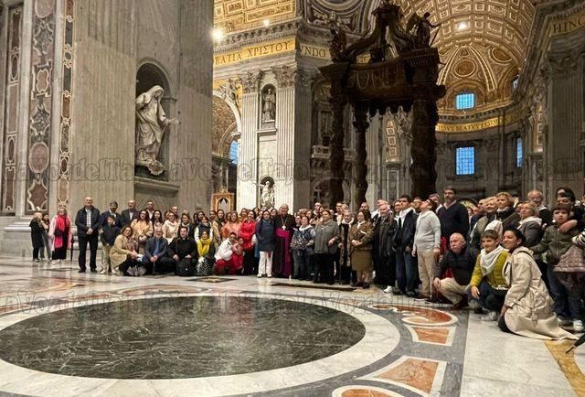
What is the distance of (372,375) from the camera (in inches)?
123

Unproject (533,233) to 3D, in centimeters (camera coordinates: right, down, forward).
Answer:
(272, 40, 540)

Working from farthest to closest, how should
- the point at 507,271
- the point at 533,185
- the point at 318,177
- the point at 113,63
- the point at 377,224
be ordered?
the point at 533,185, the point at 318,177, the point at 113,63, the point at 377,224, the point at 507,271

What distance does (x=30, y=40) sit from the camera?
1104 cm

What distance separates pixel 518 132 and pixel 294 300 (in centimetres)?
3408

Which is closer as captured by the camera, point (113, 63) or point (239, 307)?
point (239, 307)

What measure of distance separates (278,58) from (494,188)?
23.3 metres

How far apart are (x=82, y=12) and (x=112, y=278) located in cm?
627

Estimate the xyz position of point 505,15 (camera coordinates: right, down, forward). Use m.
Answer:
(13.22, -11.40, 29.75)

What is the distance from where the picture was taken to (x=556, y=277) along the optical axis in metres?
5.17

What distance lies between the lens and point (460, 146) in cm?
3988

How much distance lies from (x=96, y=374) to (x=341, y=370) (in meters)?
1.60

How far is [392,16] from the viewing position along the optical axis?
11781 millimetres

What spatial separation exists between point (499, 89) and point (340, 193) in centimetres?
3049

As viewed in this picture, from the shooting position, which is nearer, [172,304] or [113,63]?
[172,304]

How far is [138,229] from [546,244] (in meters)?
7.12

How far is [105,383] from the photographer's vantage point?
9.52 feet

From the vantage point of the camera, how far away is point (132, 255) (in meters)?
8.81

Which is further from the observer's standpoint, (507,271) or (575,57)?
(575,57)

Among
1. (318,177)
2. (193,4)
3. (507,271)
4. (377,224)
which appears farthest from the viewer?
(318,177)

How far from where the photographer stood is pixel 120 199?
37.1ft

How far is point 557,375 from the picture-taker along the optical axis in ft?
10.6

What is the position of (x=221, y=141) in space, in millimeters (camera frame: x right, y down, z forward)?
(-4389, -3539, 29625)
